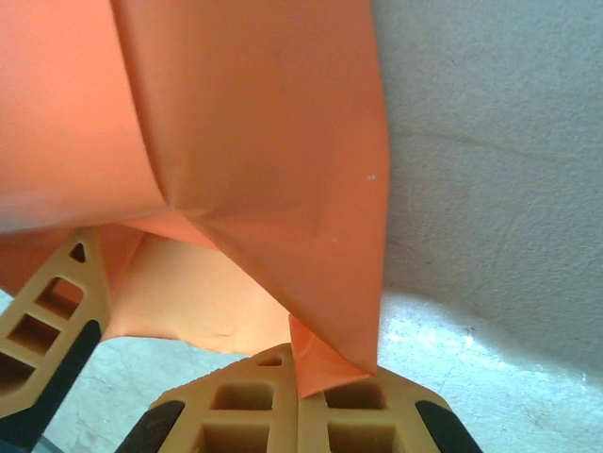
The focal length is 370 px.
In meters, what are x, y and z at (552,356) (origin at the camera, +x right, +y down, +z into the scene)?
(0.063, 0.033, 0.091)

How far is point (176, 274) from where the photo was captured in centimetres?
16.2

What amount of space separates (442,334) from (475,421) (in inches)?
1.06

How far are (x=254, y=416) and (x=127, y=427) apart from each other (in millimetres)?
223

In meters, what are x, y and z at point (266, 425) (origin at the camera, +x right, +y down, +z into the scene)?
(-0.005, 0.032, 0.059)

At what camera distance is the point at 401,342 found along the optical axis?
11.4 cm

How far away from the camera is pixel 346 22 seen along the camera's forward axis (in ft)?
0.298

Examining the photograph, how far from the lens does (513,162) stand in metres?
0.088

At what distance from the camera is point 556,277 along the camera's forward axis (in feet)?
0.287

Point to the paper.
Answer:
(254, 123)

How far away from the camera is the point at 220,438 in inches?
2.40

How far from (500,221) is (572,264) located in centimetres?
1.8

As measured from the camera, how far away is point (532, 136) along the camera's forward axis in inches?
3.32

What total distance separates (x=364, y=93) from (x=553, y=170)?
47 millimetres

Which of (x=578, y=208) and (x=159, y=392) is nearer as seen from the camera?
(x=578, y=208)

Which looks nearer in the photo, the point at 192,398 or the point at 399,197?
the point at 192,398

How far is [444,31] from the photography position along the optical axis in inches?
3.54

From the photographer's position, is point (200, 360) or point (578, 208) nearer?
point (578, 208)
